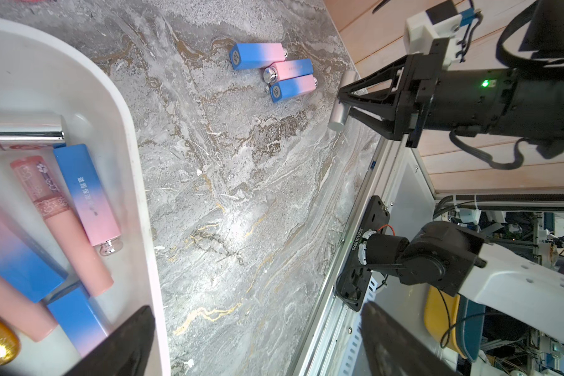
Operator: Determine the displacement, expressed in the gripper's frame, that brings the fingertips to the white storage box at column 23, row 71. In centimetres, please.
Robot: left by 13.8 centimetres, up by 9.2 centimetres and forward by 7.9 centimetres
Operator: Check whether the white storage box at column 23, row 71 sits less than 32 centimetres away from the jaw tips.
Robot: yes
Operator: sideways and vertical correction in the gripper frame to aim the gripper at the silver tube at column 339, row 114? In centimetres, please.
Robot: right by 11.5 centimetres and up by 4.6 centimetres
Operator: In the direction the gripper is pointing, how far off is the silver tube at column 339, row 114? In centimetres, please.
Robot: approx. 24.7 centimetres
